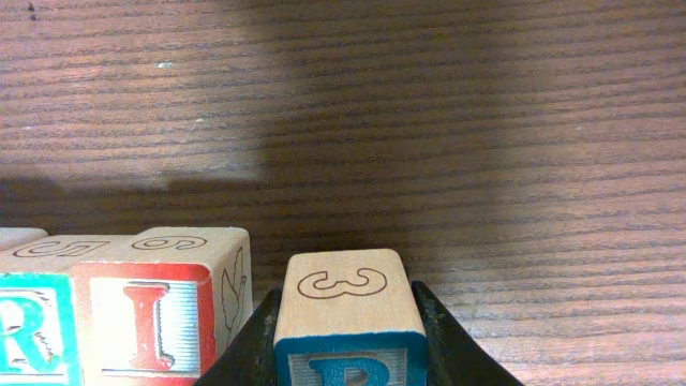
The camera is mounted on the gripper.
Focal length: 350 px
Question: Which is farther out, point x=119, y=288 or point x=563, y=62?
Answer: Point x=563, y=62.

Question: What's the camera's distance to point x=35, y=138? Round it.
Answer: 10cm.

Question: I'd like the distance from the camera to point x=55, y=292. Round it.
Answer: 7cm.

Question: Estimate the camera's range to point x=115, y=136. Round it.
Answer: 10cm.

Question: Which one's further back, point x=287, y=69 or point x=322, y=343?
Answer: Point x=287, y=69.

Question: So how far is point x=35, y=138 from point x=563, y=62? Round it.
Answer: 15cm.

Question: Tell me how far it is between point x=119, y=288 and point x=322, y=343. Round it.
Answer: 4cm.

